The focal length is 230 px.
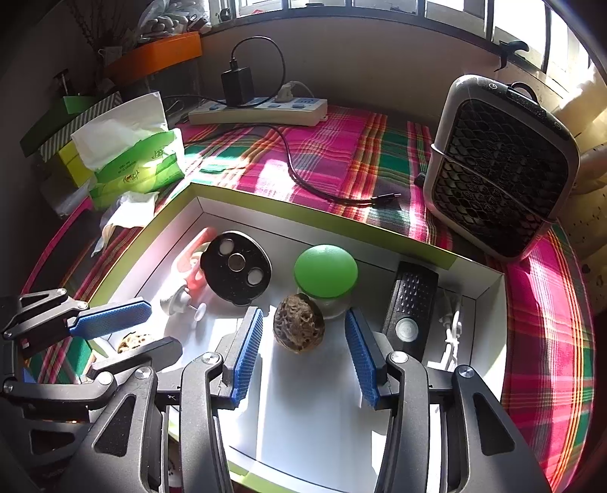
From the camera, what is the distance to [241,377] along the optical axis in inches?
2.90

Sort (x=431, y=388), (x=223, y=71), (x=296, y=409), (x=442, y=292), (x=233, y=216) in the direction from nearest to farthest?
(x=431, y=388), (x=296, y=409), (x=442, y=292), (x=233, y=216), (x=223, y=71)

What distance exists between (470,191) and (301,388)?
6.87 inches

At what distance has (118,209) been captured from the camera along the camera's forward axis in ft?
0.584

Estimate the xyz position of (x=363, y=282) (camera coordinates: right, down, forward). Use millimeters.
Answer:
(41, 18, 149)

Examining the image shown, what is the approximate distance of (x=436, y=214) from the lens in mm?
173

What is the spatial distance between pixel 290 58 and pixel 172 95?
29.9 cm

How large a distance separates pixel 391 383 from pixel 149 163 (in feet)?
0.949

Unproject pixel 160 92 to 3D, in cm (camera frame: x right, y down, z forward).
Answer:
(-33.1, -38.2, 37.5)

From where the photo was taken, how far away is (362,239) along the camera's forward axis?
14.3 cm

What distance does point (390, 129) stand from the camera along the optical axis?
12.03 inches

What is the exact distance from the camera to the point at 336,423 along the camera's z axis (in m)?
0.099

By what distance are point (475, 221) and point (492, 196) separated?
27 mm

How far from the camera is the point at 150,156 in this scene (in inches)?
8.50

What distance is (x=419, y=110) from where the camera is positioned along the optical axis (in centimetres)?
35.0

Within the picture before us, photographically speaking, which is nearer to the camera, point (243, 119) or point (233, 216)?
point (233, 216)

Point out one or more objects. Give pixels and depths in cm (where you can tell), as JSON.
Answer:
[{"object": "power strip", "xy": [262, 110], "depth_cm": 30.9}, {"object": "pale walnut", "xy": [134, 342]}, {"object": "plaid cloth", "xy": [342, 159], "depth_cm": 24.4}, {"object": "small fan", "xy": [501, 171]}, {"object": "black remote", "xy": [411, 307], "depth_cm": 11.4}, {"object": "green tissue pack", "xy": [137, 167], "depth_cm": 20.8}]

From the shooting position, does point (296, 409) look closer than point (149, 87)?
Yes
